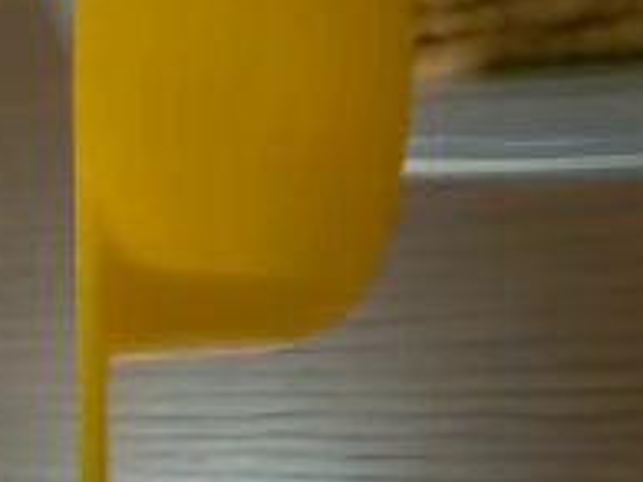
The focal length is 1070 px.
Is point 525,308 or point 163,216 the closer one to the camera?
point 163,216

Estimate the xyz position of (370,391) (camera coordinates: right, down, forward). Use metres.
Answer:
(0.010, 0.034, 0.250)

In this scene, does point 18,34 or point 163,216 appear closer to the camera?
point 163,216

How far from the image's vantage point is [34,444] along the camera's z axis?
261 mm

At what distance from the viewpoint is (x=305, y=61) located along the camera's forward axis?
9.9 cm

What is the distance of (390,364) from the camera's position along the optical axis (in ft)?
0.816

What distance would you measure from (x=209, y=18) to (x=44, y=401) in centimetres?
18.5

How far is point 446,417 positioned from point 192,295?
0.160 m

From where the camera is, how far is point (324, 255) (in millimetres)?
104

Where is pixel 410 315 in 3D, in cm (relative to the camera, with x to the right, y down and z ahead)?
(1.8, 1.6, 24.6)

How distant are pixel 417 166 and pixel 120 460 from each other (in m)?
0.126

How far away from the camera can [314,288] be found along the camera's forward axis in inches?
4.12

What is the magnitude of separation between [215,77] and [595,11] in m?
0.105

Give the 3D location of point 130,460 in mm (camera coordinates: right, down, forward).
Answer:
(-47, 54, 259)

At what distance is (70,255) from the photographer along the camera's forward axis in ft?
0.829

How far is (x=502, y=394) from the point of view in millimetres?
247

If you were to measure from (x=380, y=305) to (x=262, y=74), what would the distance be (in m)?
0.153

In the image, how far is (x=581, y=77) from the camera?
178 mm

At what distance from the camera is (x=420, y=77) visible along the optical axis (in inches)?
7.09
